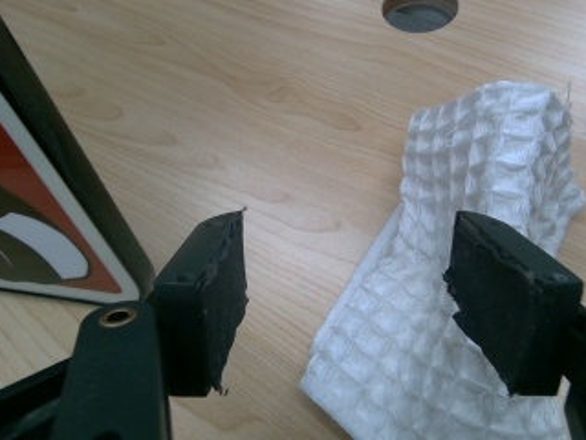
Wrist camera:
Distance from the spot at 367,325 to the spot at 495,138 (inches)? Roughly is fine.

about 3 inches

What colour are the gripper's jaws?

Black

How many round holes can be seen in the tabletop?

One

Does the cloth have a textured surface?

Yes, the cloth has a raised, waffle-like texture.

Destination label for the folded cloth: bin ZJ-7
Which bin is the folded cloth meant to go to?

The folded cloth should go to bin ZJ-7.

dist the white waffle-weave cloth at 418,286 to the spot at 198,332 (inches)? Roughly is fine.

about 4 inches

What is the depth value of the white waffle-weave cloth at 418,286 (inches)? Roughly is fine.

about 6 inches

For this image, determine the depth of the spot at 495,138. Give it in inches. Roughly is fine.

about 5 inches

